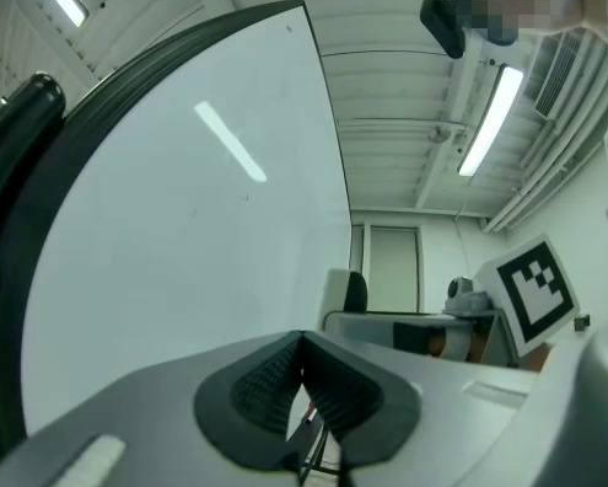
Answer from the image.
Which is farther away in this picture, the surface at (x=360, y=201) or the surface at (x=410, y=279)?
surface at (x=360, y=201)

Which is farther away in this picture, the surface at (x=150, y=124) or the surface at (x=474, y=240)?
surface at (x=474, y=240)

Which is farther away in this picture, the surface at (x=249, y=352) or the surface at (x=263, y=251)?
surface at (x=263, y=251)

For this image, determine the depth of the surface at (x=257, y=217). I need it in mm. Digits only.
160

Tell me how far it is between the surface at (x=360, y=201) and the surface at (x=257, y=217). I need it in mm. Digits only.
2607

